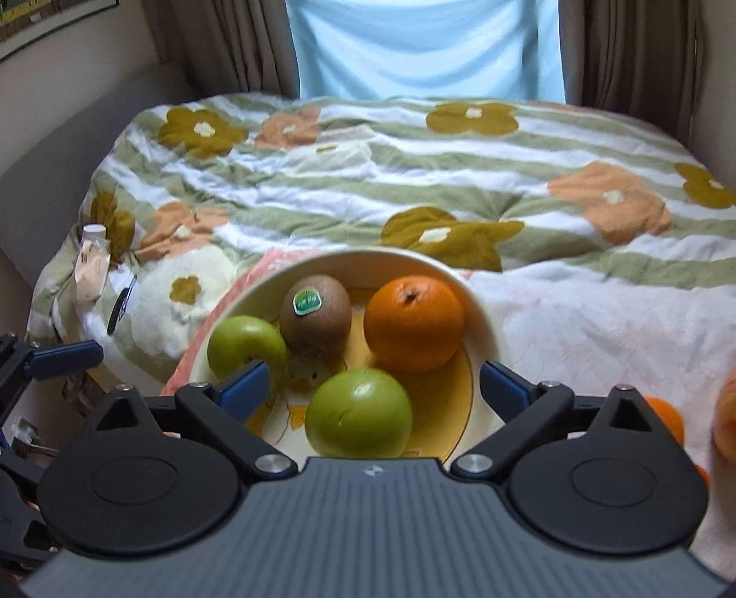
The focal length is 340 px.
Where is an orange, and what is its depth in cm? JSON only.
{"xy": [415, 316], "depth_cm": 18.7}
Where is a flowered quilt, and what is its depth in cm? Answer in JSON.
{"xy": [532, 190], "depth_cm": 63.6}
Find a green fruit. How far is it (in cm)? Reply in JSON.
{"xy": [359, 414], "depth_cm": 13.1}
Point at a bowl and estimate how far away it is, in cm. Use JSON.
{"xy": [453, 418], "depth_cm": 18.4}
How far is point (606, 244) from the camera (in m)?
0.509
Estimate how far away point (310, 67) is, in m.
1.307
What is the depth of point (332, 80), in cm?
133.4
